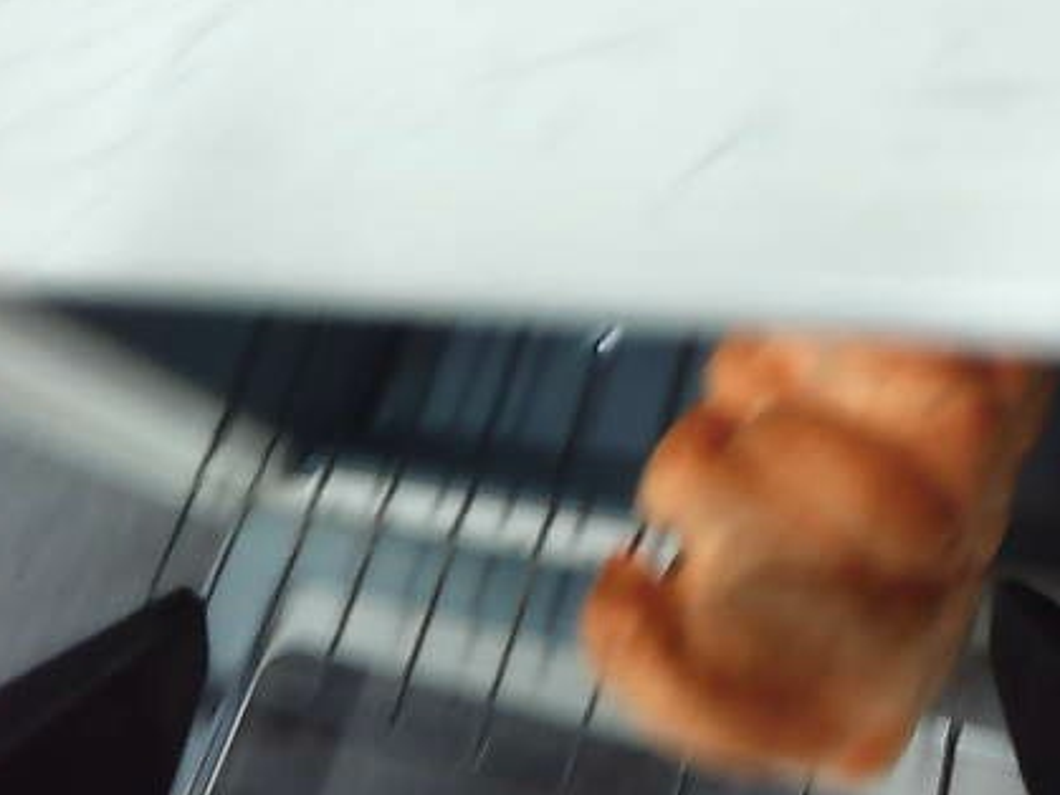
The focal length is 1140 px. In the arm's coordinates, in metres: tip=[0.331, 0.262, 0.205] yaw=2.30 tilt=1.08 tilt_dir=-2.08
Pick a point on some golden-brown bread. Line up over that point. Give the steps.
Golden-brown bread: pixel (833, 489)
Where the gripper would land: (854, 786)
Gap right in the picture ~ 0.010 m
Gap up in the picture ~ 0.038 m
Picture right, in the arm's axes = (cos(yaw), sin(yaw)) = (cos(2.30), sin(2.30)) = (-0.666, 0.746)
Picture up, in the arm's axes = (-sin(yaw), cos(yaw)) = (-0.746, -0.666)
Move = gap right * picture right + gap up * picture up = 0.010 * (-0.666, 0.746) + 0.038 * (-0.746, -0.666) = (-0.035, -0.018) m
New position = tip + move = (0.331, 0.262) + (-0.035, -0.018) = (0.296, 0.244) m
Distance to move = sqrt((-0.035)**2 + (-0.018)**2) = 0.039 m
Lined up already (within 0.02 m)? 0.039 >= 0.02, so no
